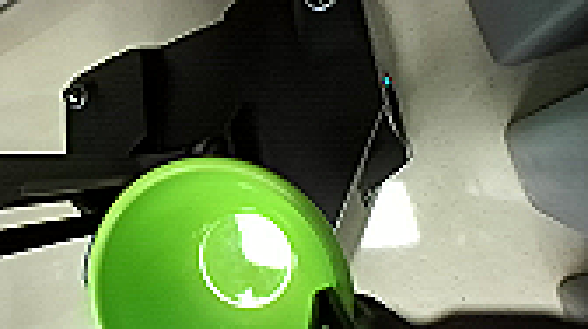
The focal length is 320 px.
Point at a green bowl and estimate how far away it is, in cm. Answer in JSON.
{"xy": [215, 253], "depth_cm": 18.4}
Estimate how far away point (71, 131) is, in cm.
65.9
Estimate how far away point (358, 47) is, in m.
0.444
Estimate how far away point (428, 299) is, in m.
0.701
